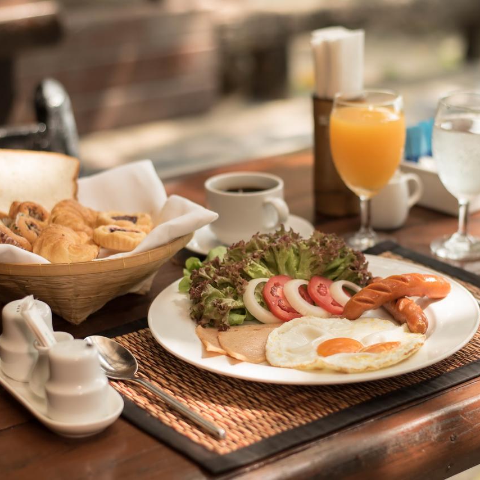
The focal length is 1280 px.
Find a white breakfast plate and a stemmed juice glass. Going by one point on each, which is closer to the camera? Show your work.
White breakfast plate: at (436, 347), depth ≈ 98.8 cm
Stemmed juice glass: at (469, 161), depth ≈ 122.4 cm
Compare the depths: 98.8 < 122.4
Closer: white breakfast plate
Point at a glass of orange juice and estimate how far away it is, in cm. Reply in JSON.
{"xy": [366, 148], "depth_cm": 125.2}
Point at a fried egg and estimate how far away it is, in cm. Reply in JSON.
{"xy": [341, 344], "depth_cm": 96.8}
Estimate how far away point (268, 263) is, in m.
1.093
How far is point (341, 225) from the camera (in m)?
1.352
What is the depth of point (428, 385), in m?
0.974
